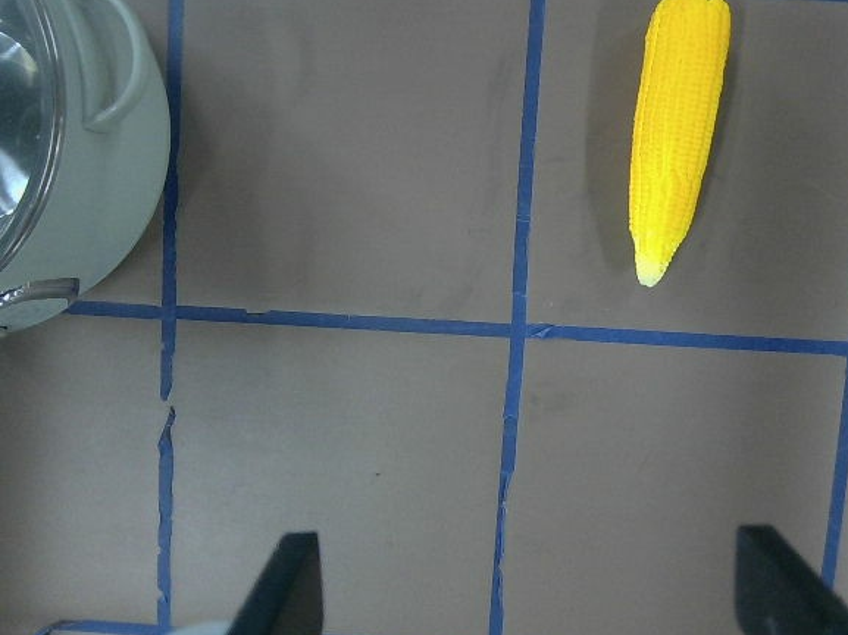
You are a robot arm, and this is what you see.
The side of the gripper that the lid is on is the left.
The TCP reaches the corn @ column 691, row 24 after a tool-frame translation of 11.6 centimeters to the right, 19.5 centimeters up and 27.0 centimeters forward.
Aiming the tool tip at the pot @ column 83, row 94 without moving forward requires 20.8 centimeters to the left and 14.0 centimeters up.
